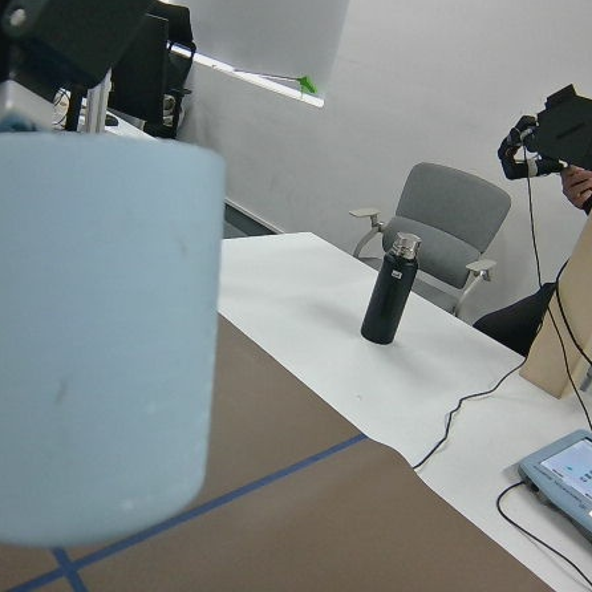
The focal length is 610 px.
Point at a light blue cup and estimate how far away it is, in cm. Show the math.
Location: (64, 250)
Opposite edges: (57, 134), (57, 544)
Span in the image = 544 - 134 = 410 px
Actual span ≈ 11.6 cm
Distance = focal length × actual span / span in the image = 610 × 11.6 / 410 = 17.3 cm
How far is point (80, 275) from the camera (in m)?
0.164
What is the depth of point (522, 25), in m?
2.507
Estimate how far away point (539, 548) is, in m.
0.828
